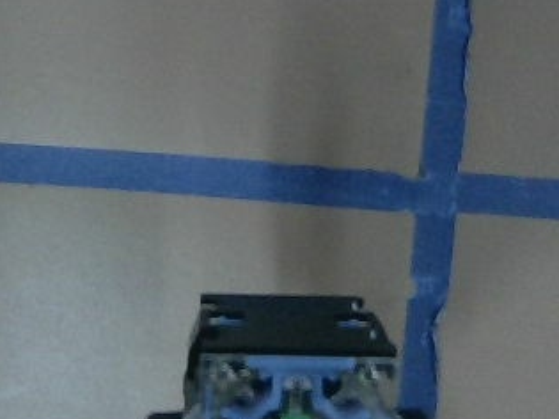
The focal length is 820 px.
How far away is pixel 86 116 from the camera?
199mm

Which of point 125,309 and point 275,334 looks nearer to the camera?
point 275,334

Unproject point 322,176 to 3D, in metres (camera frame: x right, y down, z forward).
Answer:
(0.010, -0.008, 0.202)

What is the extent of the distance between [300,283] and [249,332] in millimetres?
63

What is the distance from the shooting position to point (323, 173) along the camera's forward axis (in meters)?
0.202

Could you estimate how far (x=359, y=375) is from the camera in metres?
0.137

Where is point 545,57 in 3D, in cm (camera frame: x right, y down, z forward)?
(6.3, -3.6, 19.9)

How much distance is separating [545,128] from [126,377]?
11.9 cm

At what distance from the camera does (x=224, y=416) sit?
0.137m

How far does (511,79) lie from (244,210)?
7.1cm

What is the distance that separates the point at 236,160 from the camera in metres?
0.201

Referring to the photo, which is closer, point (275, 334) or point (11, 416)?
point (275, 334)

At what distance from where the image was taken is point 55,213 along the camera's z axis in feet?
0.664

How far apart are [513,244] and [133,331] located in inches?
3.77

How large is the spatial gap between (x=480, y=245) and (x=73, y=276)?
0.100 m

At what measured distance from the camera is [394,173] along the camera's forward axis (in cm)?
20.2

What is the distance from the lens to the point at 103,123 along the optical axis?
19.9 cm

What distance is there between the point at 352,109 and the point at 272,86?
0.020 metres

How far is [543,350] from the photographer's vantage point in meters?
0.209

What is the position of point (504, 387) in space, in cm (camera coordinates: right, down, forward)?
(5.5, 4.4, 21.0)
